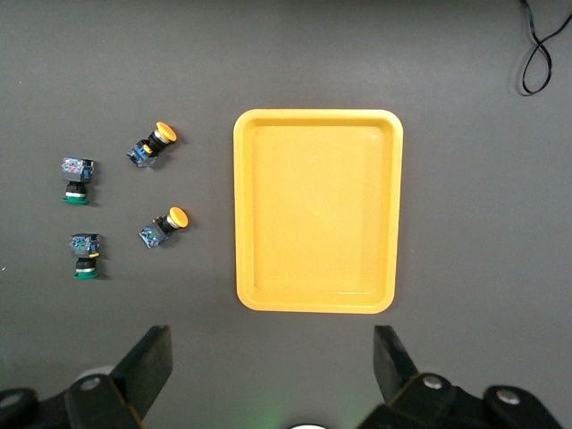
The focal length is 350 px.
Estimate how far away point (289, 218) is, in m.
0.59
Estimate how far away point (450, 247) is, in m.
0.58
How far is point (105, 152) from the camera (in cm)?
59.4
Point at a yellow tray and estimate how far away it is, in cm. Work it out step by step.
Location: (318, 172)
Edge pixels: (318, 110), (318, 311)
Apparent span = 311 − 110 = 201 px
True span ≈ 33.2 cm
Depth = focal length × true span ÷ apparent span = 350 × 33.2 ÷ 201 = 57.8 cm
